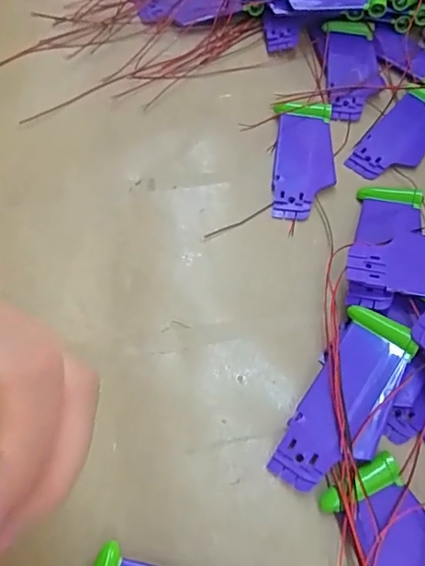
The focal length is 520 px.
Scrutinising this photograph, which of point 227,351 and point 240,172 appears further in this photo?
point 240,172

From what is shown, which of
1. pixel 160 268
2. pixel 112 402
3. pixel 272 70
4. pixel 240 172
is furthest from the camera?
pixel 272 70

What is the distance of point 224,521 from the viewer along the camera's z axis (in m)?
0.228

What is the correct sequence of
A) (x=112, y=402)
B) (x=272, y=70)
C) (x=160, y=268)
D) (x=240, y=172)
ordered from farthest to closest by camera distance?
(x=272, y=70) > (x=240, y=172) > (x=160, y=268) > (x=112, y=402)

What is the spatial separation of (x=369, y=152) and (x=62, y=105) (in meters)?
0.203

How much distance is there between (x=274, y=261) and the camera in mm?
288

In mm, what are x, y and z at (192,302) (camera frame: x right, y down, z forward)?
(-10, 10, 277)

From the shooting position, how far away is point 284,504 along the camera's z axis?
0.761 feet

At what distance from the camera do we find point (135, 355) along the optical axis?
25.9 centimetres

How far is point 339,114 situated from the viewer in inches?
13.48

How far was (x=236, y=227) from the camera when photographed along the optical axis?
0.981 ft

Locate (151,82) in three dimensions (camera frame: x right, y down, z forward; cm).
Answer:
(-4.1, -14.1, 35.8)

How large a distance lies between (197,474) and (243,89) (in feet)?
0.830

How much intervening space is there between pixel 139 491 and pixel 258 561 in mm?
58

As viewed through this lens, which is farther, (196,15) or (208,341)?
(196,15)

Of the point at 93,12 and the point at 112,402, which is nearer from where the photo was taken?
the point at 112,402

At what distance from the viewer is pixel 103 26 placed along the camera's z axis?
0.381 metres

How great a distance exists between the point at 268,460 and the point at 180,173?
17.4cm

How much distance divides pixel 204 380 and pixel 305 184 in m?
0.133

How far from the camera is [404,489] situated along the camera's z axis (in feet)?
0.741

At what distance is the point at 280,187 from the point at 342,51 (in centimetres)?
15.1

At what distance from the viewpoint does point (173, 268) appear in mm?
286

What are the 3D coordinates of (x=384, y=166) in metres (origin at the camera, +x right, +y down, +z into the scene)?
(0.110, -0.075, 0.321)
